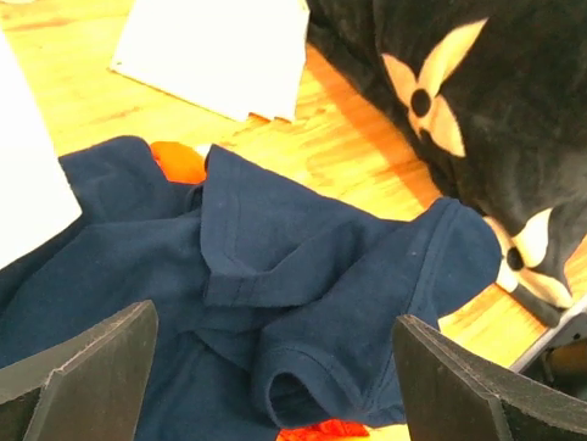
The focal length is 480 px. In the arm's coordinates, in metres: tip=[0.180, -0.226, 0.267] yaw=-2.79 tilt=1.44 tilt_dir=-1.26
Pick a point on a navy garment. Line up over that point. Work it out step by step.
Navy garment: pixel (280, 285)
Where the gripper would land: (205, 414)
Offset right in the image ≈ 0.022 m
Offset up in the image ≈ 0.051 m
Image right, in the arm's axes = (cos(yaw), sin(yaw)) = (cos(-2.79), sin(-2.79)) = (-0.939, -0.344)
Image up, in the arm's axes = (-sin(yaw), cos(yaw)) = (0.344, -0.939)
Move = offset right × image right + offset up × image up = 0.022 × (-0.939, -0.344) + 0.051 × (0.344, -0.939) = (-0.003, -0.055) m
Goal = tip + move = (0.180, -0.226) + (-0.003, -0.055) = (0.177, -0.281) m
Distance to move = √((-0.003)² + (-0.055)²) = 0.055 m
Lined up before the move (within 0.02 m)? 0.055 ≥ 0.02, so no
